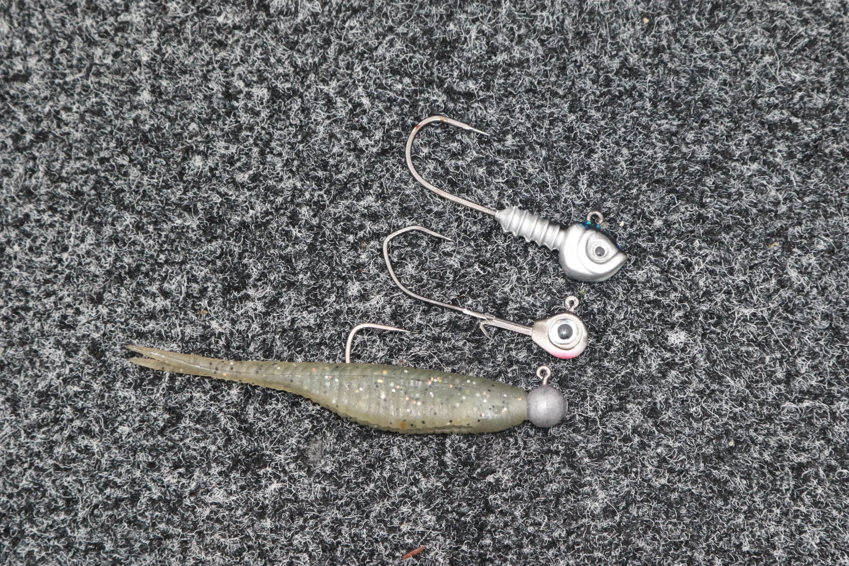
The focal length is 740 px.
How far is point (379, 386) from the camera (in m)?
0.167
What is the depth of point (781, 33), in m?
0.184
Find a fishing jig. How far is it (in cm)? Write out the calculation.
Pixel: (384, 392)
Edge pixels: (130, 358), (564, 412)
Apparent size = √((564 − 130)² + (412 − 358)²) = 437 px
Real size ≈ 9.9 cm
Distance from the camera = focal length × real size ÷ apparent size = 740 × 9.9 ÷ 437 = 16.8 cm
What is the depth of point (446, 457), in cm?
17.6
